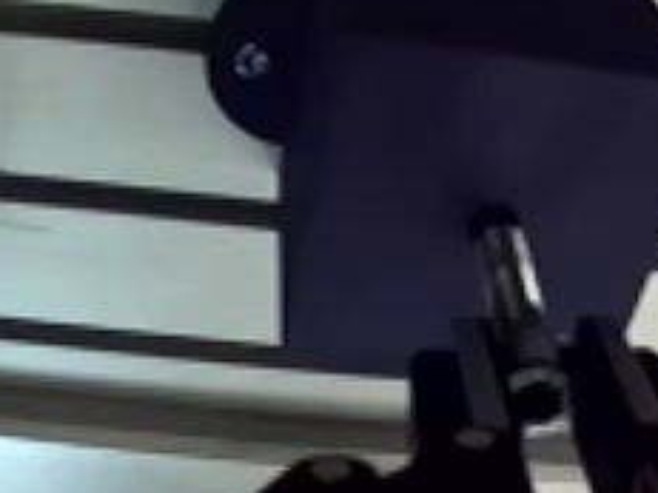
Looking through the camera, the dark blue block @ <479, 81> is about 19.6 cm away.
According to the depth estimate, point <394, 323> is 22.7 cm from the camera.
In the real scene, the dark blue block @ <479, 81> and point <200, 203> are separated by 12.0 cm, point to point.
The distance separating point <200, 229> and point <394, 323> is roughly 8.7 cm.
